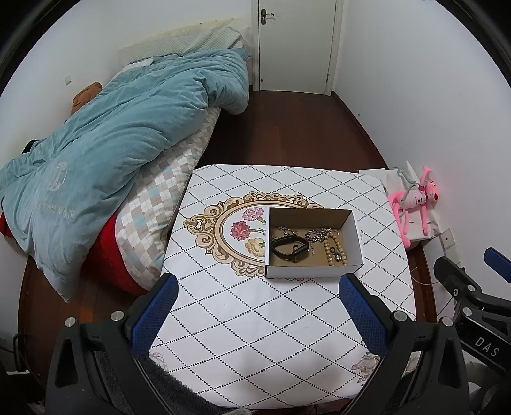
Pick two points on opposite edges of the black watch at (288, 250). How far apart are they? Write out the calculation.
Real span ≈ 5.7 cm
Edge pixels: (285, 260), (293, 234)
Span in the image = √((293 − 285)² + (260 − 234)²) = 27 px
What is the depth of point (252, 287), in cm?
35.7
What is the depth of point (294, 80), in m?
1.872
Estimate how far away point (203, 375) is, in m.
0.254
